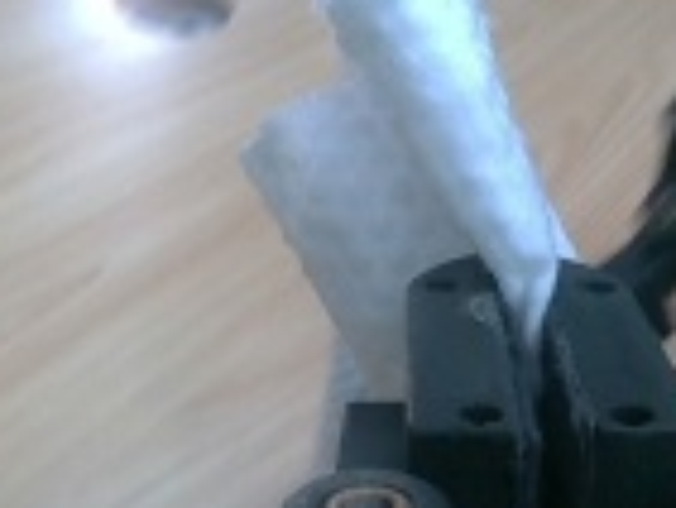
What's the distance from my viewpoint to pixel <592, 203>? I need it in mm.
389

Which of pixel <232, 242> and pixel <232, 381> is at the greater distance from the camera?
pixel <232, 242>

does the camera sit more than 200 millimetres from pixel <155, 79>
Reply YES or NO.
YES.

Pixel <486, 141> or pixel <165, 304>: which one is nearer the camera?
pixel <486, 141>

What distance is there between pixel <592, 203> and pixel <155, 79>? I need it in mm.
174

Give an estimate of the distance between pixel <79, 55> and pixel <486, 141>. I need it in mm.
349

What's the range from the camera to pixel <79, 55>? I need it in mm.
415

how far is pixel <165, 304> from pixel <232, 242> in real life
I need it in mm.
37

